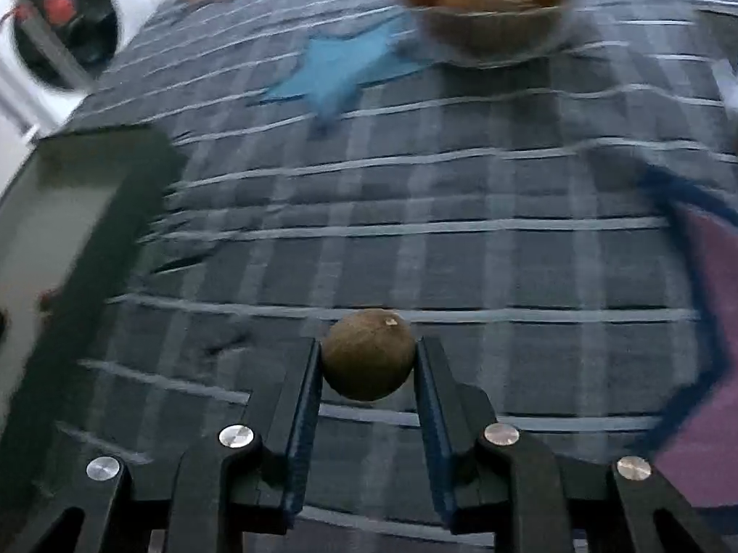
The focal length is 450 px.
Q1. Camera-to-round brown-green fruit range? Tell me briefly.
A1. About 4.0in.

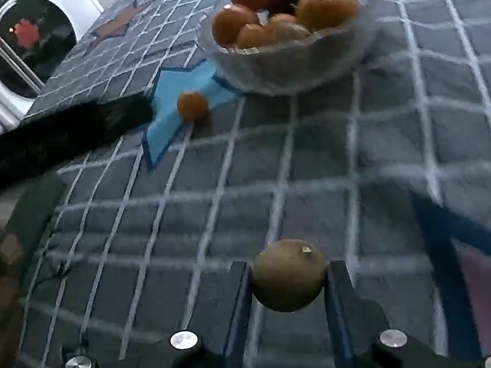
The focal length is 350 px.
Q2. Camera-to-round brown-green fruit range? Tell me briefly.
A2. About 4.1in.

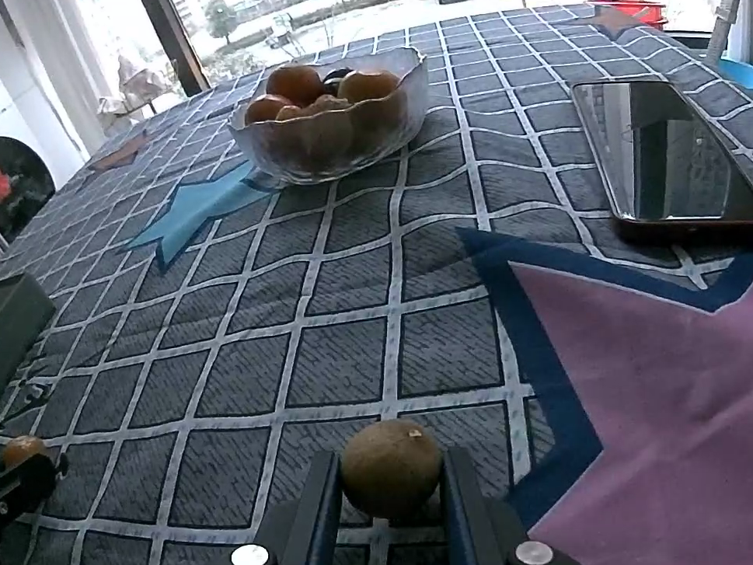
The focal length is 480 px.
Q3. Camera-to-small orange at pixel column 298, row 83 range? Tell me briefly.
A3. About 10.6in.

